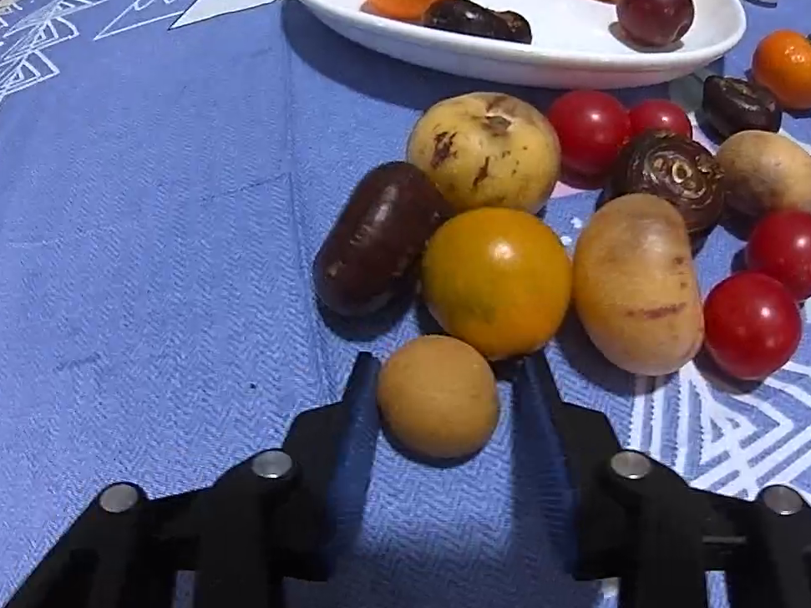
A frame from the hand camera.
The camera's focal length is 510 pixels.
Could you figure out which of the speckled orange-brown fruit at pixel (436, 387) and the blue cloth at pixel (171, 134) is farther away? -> the blue cloth
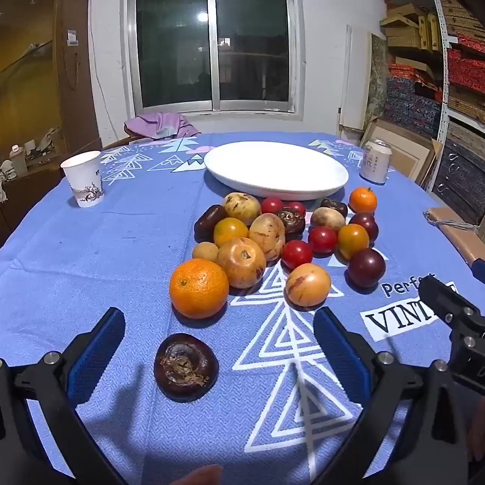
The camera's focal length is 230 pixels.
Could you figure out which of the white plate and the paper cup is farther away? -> the white plate
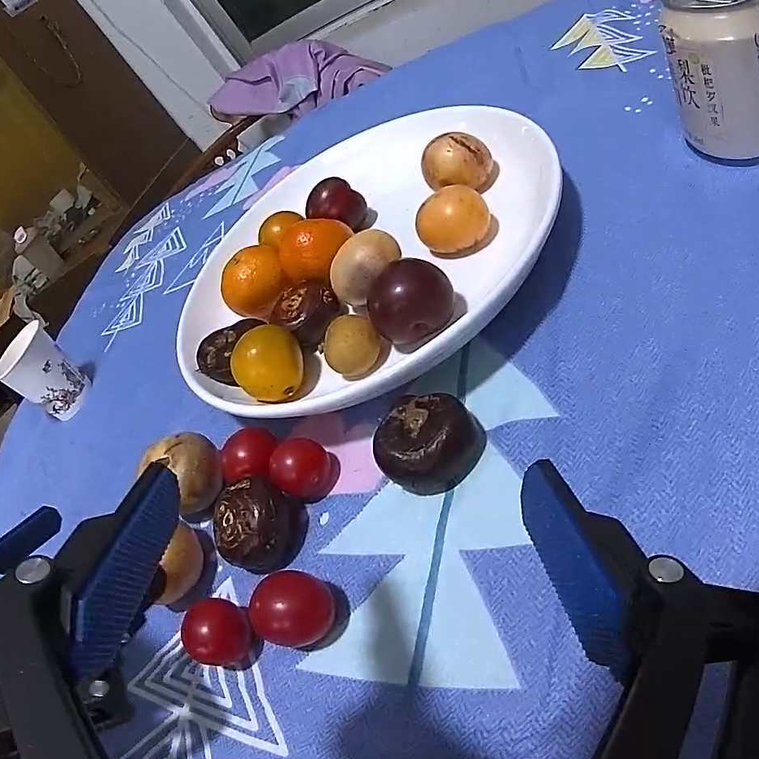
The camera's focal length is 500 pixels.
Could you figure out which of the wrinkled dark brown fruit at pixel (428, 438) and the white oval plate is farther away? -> the white oval plate
